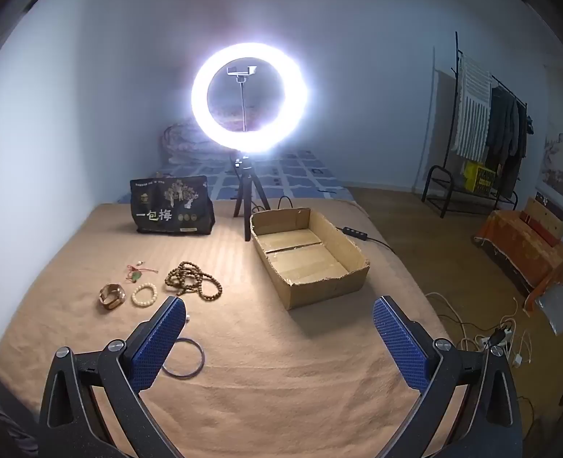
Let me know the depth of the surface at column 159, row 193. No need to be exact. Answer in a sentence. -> The range from the camera to the surface at column 159, row 193 is 52 cm.
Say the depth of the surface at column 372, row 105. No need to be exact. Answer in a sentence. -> Measured from the camera, the surface at column 372, row 105 is 156 cm away.
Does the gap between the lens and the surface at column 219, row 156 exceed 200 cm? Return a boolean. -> False
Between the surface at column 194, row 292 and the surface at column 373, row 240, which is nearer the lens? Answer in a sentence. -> In this photo, of the surface at column 373, row 240 and the surface at column 194, row 292, the one closer to the camera is the surface at column 194, row 292.
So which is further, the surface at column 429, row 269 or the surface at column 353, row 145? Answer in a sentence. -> For the surface at column 429, row 269 versus the surface at column 353, row 145, the deeper object is the surface at column 353, row 145.
